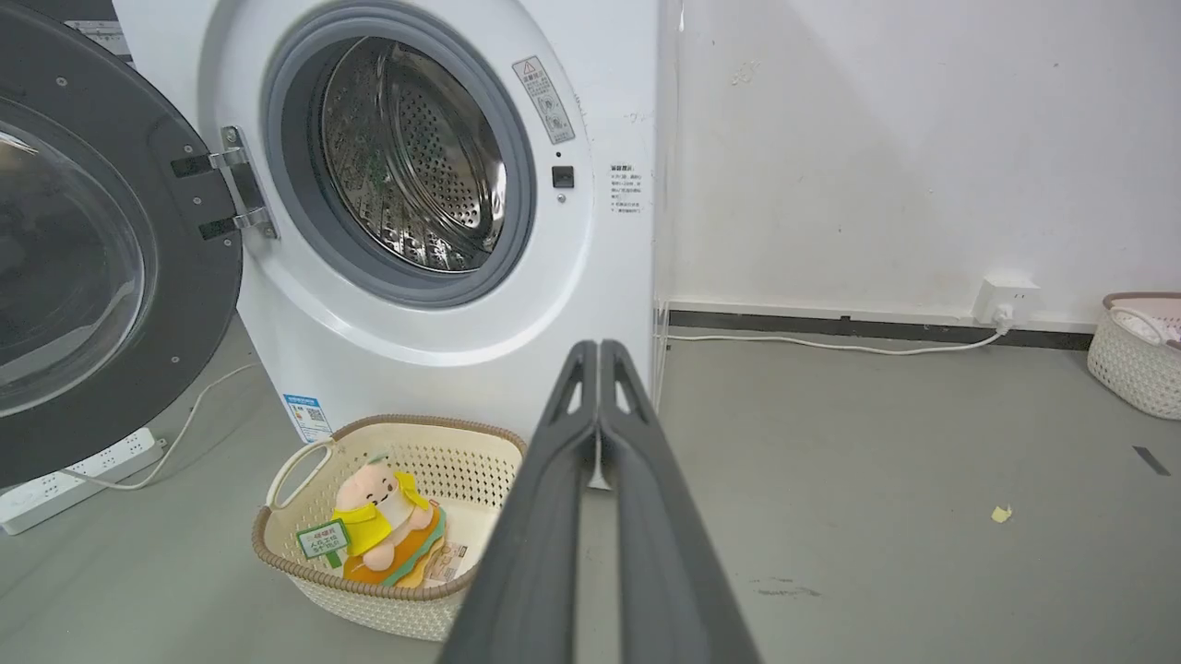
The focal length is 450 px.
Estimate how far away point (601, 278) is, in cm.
49.1
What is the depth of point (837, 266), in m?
0.948
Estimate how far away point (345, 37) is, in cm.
44.4
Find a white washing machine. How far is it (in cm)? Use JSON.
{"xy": [403, 153], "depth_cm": 75.6}
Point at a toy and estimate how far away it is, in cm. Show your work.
Pixel: (395, 522)
Opposite edges: (341, 485), (415, 568)
Size in the image = √((415 - 341)² + (568 - 485)²) = 111 px
Actual size ≈ 13.8 cm
Distance from the camera = focal length × actual size / size in the image = 450 × 13.8 / 111 = 55.9 cm
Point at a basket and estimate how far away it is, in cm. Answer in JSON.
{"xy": [461, 455], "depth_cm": 64.9}
